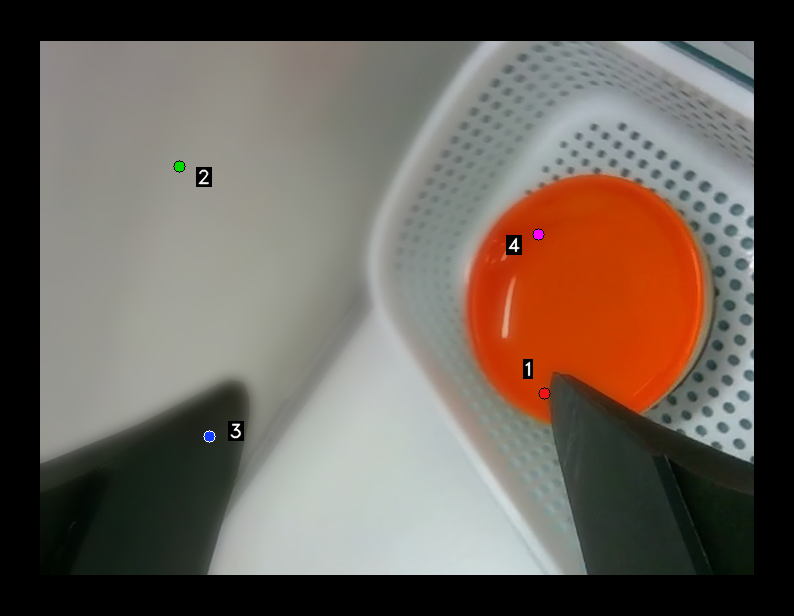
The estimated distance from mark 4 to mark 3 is 26.4 centimetres.
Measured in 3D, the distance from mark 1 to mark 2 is 29.2 centimetres.
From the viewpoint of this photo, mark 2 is 37.6 centimetres away.
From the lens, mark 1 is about 32.9 centimetres away.
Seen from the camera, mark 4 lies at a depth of 33.6 centimetres.
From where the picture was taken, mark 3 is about 12.3 centimetres away.
